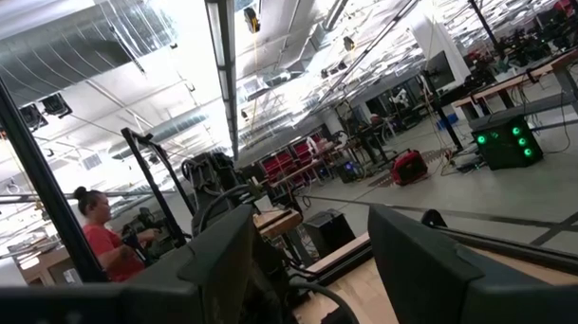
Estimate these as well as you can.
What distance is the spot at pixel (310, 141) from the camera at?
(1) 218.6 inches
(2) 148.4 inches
1
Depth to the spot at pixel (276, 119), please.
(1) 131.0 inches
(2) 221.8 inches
2
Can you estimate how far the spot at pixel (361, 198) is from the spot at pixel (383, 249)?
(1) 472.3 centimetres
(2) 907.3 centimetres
1
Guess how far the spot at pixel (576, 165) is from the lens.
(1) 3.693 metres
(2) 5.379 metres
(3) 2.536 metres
3
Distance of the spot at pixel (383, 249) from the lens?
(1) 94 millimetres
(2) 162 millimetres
1
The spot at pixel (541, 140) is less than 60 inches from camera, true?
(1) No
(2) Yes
1
